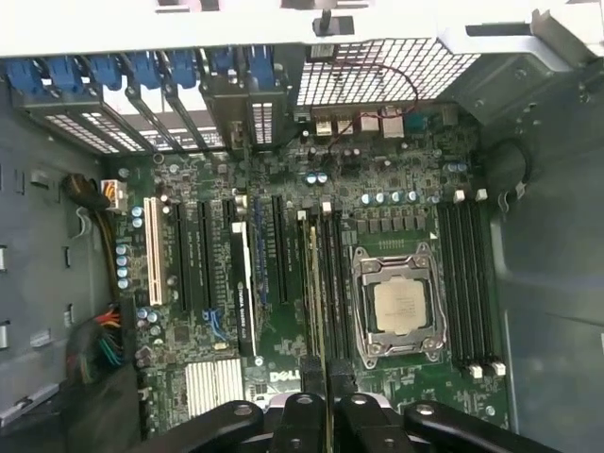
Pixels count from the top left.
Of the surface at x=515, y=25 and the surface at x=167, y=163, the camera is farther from the surface at x=167, y=163.
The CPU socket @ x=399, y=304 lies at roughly 314 mm from the camera.
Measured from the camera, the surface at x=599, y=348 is 228 mm away.
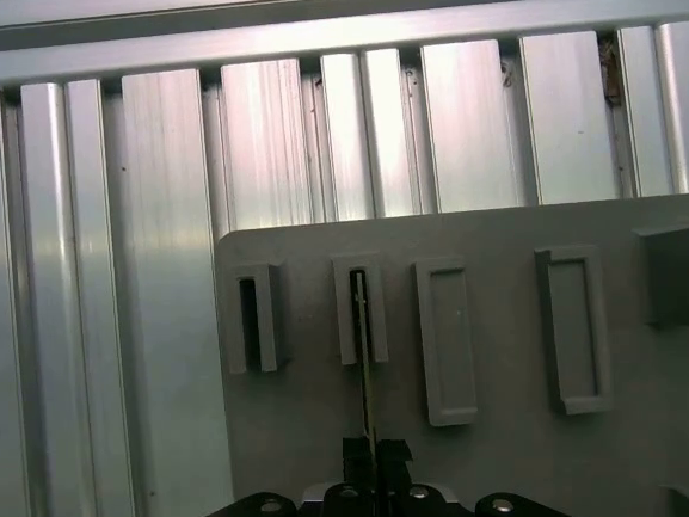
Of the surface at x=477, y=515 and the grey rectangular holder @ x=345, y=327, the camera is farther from the grey rectangular holder @ x=345, y=327.
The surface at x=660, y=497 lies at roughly 170 mm from the camera.
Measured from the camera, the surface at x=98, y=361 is 181 mm away.
